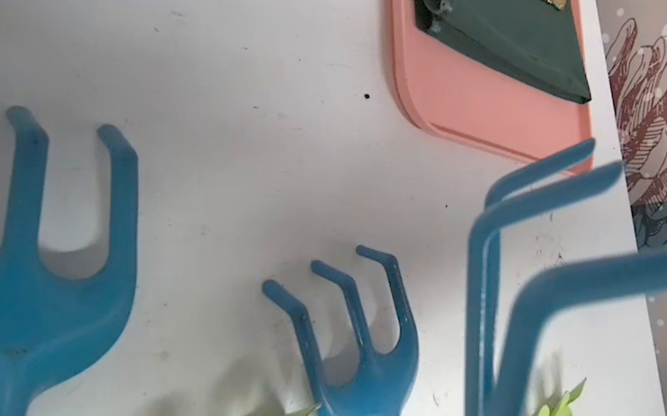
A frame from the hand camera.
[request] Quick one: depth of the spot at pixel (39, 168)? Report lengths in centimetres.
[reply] 22.1
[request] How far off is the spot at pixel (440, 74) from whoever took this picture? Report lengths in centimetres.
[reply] 38.4
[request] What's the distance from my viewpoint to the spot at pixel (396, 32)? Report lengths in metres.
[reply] 0.357
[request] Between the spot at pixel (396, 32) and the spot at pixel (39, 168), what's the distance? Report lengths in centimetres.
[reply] 21.4
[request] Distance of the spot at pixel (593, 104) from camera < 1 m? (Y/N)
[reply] Y
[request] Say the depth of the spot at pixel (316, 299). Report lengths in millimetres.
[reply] 298
